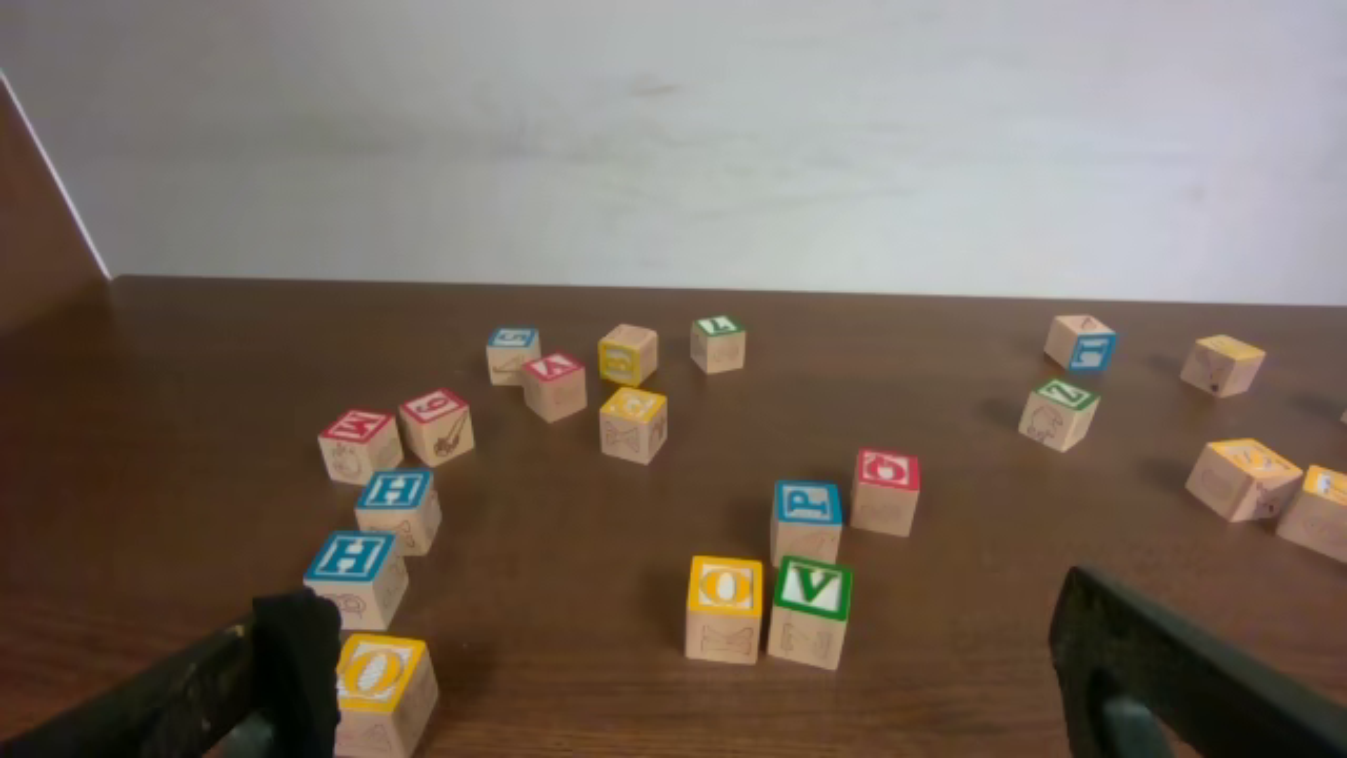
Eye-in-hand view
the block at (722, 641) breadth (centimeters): 3
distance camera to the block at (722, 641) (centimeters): 28
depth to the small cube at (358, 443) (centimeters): 36
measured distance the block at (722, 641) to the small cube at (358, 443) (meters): 0.22
